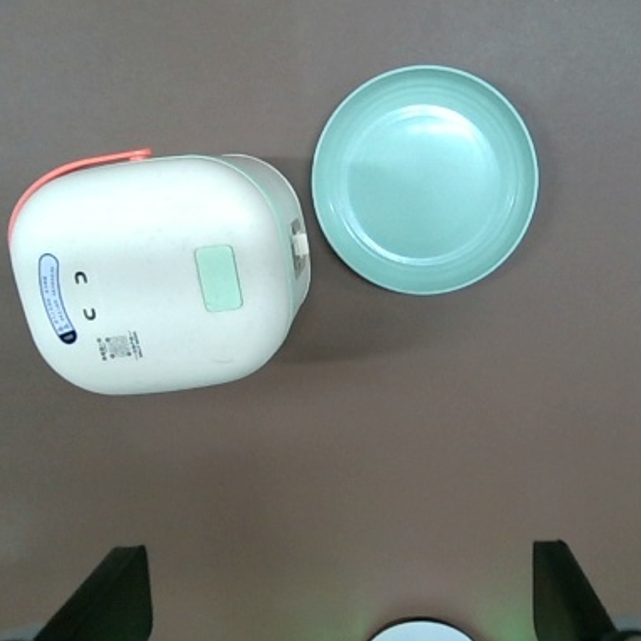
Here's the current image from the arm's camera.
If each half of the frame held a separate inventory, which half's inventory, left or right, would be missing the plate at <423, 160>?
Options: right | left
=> left
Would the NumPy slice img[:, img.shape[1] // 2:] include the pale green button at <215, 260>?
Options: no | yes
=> no
